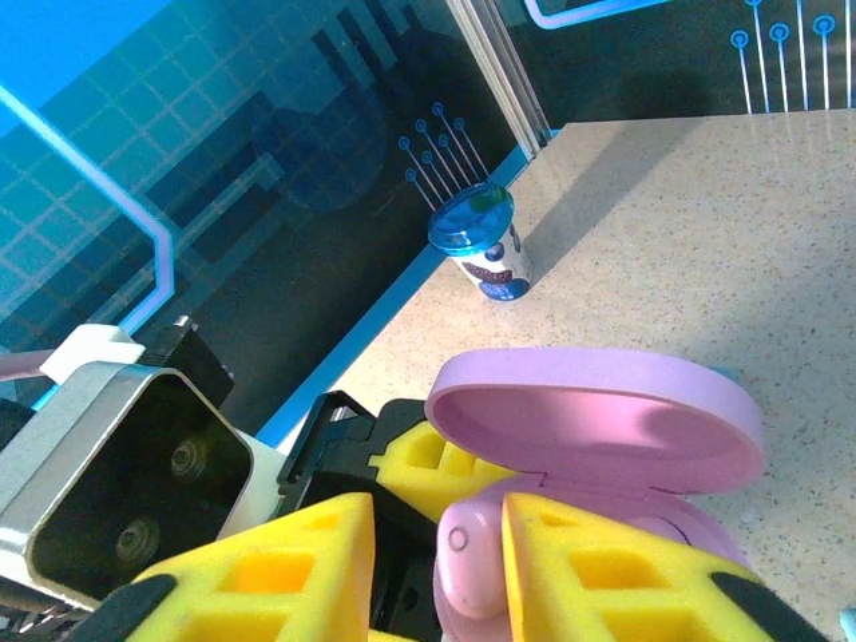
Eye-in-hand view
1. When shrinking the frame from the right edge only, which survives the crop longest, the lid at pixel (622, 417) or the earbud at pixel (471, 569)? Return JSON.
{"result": "the earbud"}
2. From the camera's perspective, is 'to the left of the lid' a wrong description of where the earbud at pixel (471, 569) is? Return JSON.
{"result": "no"}
